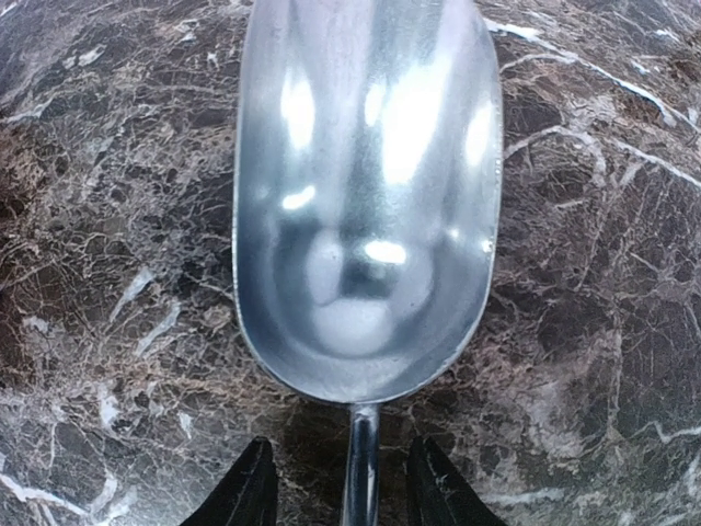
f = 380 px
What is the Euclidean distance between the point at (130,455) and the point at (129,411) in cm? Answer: about 1.6cm
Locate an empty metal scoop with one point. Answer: (368,198)
